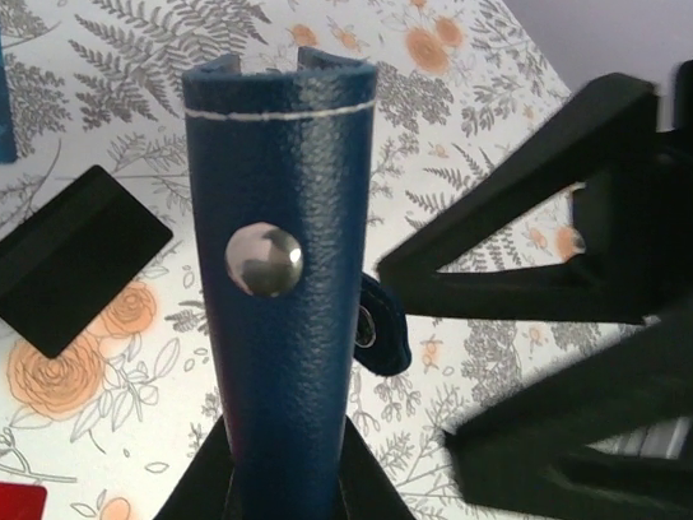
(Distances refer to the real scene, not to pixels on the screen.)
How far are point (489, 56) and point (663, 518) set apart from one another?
1.487 ft

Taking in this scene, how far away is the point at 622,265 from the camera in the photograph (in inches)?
6.05

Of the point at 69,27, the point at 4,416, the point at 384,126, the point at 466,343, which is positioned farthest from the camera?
the point at 384,126

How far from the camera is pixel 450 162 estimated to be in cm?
41.2

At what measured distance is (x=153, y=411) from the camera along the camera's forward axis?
24.1cm

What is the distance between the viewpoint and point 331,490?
0.068 metres

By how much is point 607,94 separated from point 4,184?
239 mm

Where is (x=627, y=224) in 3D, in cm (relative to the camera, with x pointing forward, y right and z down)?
(14.8, 7.0, -0.9)

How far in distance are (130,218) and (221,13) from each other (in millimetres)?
158

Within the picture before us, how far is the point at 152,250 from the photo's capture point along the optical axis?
0.264m

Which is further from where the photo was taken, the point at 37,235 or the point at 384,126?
the point at 384,126

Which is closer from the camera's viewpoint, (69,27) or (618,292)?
(618,292)

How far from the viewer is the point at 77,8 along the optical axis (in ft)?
0.926

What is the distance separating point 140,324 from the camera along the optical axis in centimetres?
25.0

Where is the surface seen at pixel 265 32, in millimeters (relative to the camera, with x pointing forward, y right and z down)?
(354, -54, -149)

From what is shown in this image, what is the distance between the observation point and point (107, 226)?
0.835 ft

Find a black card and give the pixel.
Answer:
(66, 258)

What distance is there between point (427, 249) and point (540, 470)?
0.062 metres
